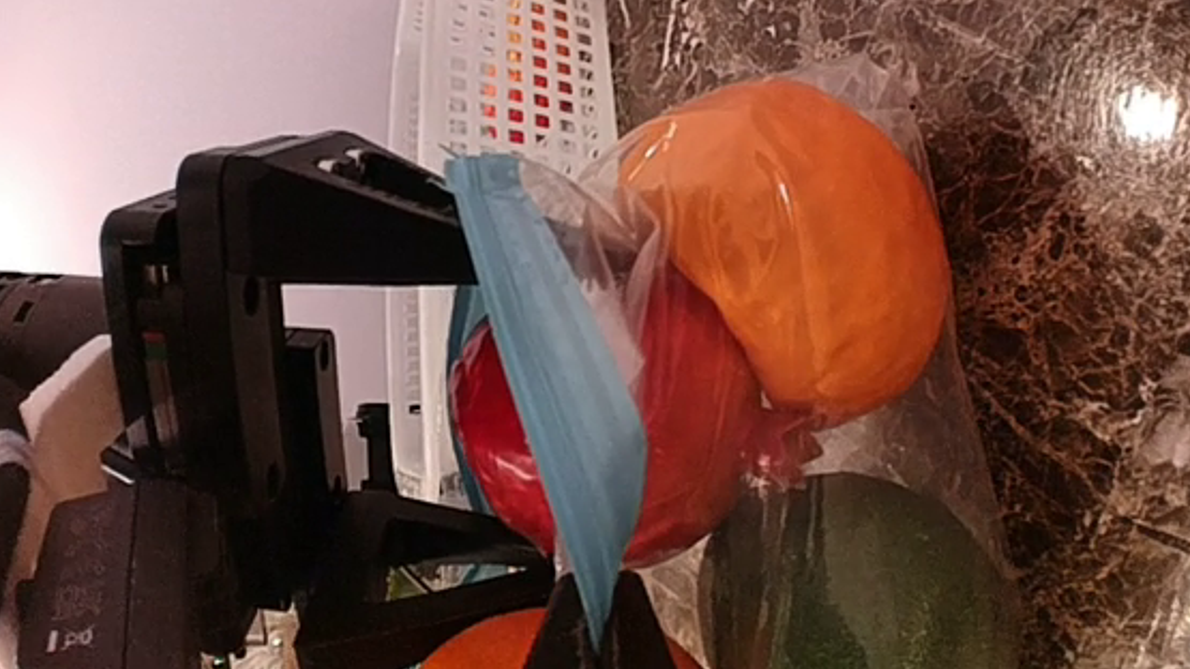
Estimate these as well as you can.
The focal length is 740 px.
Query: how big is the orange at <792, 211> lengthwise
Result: 7.0cm
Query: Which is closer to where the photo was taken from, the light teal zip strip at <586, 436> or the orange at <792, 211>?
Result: The light teal zip strip
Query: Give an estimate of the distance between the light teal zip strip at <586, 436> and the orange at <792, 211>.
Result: 6.3cm
